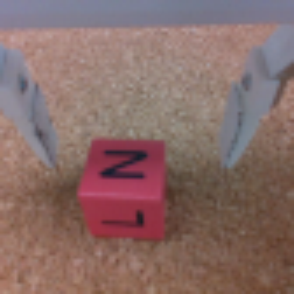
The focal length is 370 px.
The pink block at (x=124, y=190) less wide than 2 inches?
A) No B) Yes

B

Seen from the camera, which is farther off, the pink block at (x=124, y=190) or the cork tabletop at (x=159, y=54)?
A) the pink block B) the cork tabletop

B

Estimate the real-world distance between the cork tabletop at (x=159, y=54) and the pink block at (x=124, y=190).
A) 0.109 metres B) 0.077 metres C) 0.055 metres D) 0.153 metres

D

